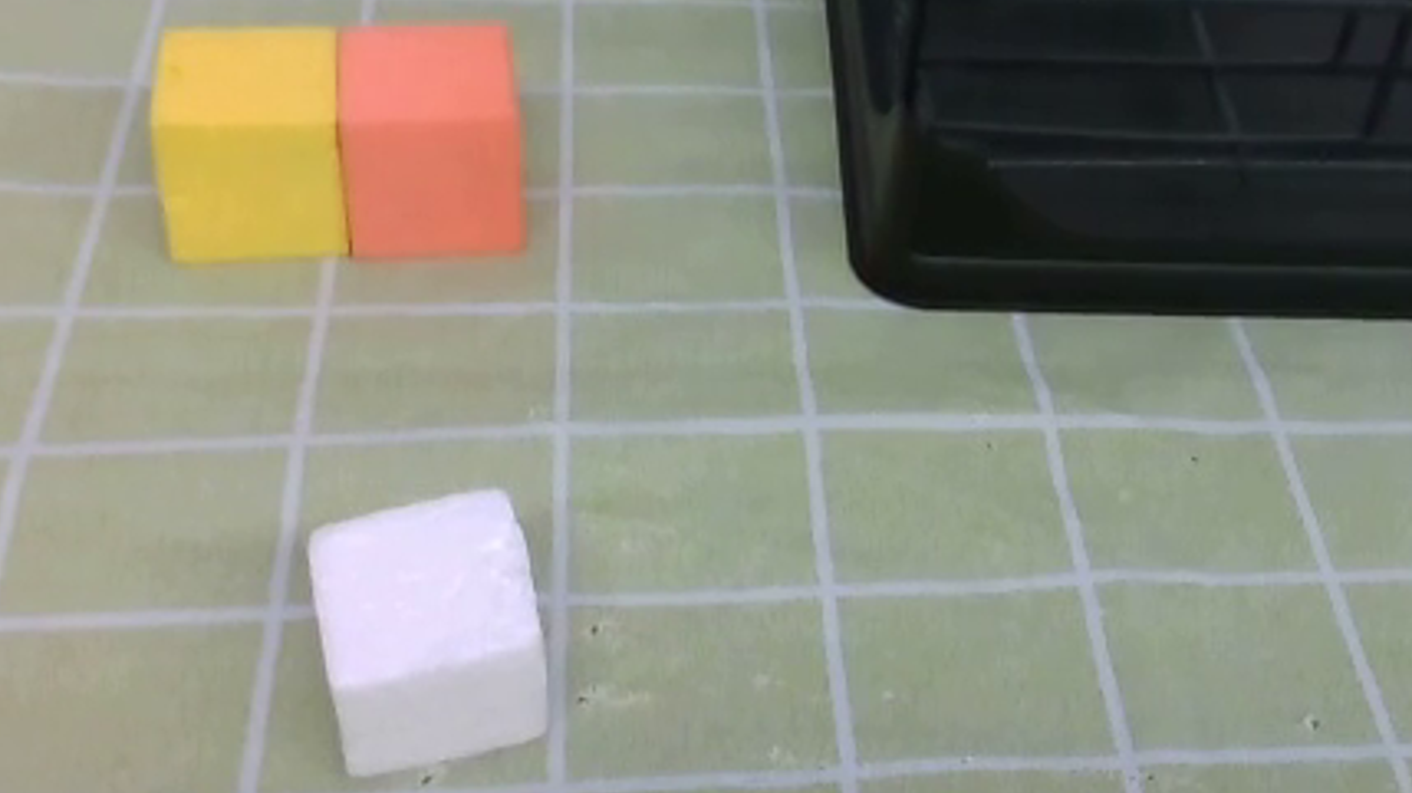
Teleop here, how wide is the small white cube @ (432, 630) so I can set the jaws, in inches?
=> 1.3 inches
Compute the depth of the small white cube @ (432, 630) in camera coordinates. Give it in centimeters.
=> 31.5 centimeters
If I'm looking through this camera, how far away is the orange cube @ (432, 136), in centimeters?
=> 41.1 centimeters
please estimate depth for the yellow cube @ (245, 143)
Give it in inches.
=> 16.0 inches
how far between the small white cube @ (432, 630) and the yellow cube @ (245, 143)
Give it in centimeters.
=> 13.8 centimeters
